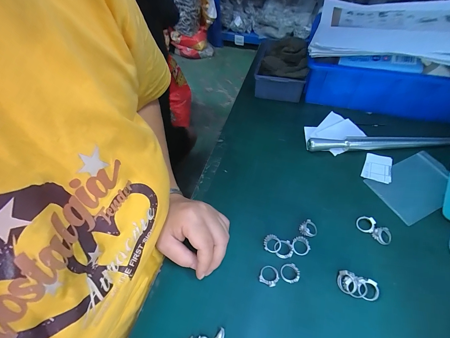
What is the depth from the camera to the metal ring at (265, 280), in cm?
27.3
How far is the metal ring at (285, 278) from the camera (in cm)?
27.3
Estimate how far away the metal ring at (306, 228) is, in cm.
30.2
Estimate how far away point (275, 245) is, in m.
0.291
